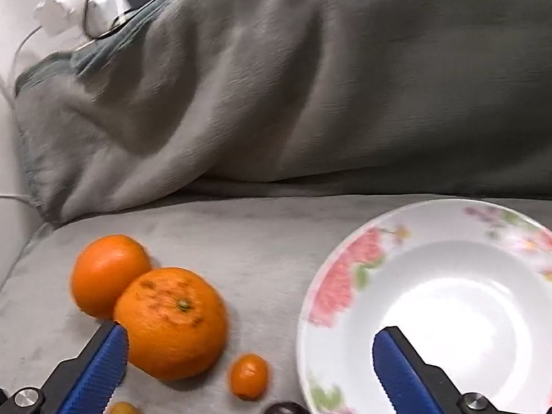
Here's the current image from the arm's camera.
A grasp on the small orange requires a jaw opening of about 0.025 metres.
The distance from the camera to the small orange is 0.190 metres.
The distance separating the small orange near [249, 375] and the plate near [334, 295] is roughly 0.068 metres.
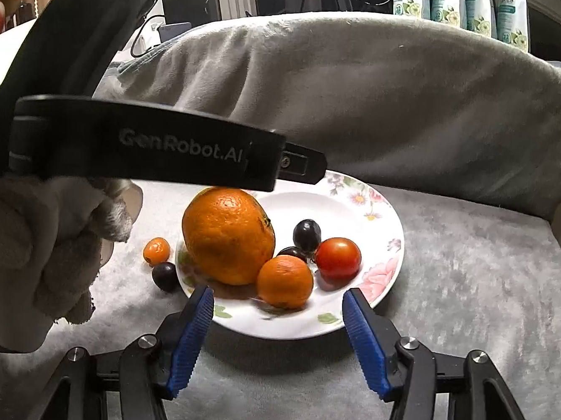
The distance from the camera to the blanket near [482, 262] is 0.177 metres.
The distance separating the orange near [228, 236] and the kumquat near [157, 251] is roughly 0.102 metres.
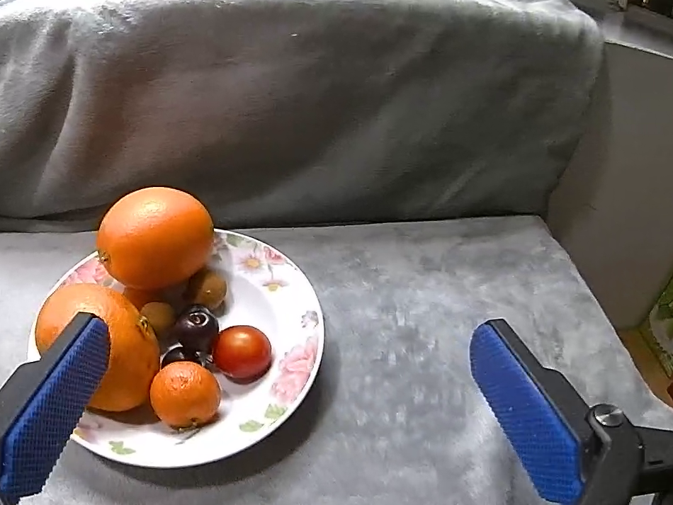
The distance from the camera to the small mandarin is 0.195 metres.
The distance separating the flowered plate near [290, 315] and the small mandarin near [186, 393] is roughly 0.084 metres.
